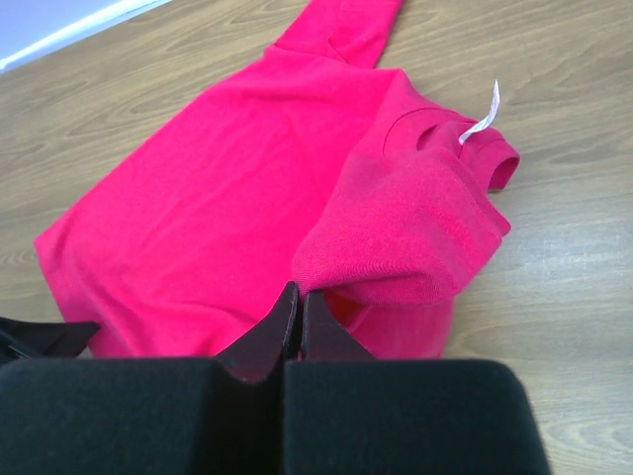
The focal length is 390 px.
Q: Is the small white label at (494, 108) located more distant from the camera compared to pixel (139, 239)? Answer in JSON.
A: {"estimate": false}
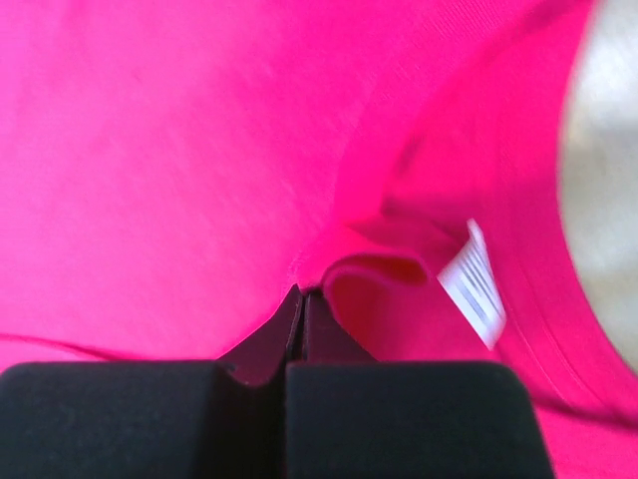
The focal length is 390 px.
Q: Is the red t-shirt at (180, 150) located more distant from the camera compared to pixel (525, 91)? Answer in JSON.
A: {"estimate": true}
